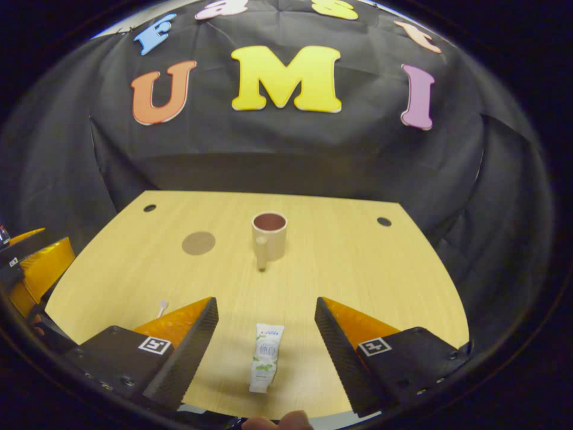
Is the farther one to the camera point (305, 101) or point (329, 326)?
point (305, 101)

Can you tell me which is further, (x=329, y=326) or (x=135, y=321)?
(x=135, y=321)

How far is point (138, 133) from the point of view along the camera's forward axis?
1.659 feet

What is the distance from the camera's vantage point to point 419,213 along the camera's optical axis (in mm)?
629

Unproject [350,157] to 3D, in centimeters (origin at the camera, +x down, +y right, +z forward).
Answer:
(-19.0, 18.9, 53.4)

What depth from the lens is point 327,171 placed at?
56.6cm

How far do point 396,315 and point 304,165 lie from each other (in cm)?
49.3

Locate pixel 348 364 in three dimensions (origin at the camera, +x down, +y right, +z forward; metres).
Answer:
(0.081, 0.034, 0.066)

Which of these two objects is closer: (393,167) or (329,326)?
(329,326)

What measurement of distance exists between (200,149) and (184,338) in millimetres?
607

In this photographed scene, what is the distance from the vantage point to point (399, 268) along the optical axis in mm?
410

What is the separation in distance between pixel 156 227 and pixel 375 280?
588mm

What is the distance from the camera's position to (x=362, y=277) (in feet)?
1.266

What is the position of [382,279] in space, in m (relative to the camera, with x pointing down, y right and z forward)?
(0.155, 0.219, 0.380)

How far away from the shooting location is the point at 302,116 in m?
0.484

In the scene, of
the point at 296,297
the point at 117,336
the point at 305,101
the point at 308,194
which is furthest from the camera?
the point at 308,194

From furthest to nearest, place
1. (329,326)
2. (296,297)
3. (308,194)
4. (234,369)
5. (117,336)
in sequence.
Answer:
(308,194), (296,297), (234,369), (329,326), (117,336)

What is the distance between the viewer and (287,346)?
0.789 ft

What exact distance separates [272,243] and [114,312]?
0.382m

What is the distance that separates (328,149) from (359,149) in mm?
91

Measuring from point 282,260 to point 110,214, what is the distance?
828mm

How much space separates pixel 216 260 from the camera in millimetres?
400

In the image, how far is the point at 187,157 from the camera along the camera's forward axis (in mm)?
562
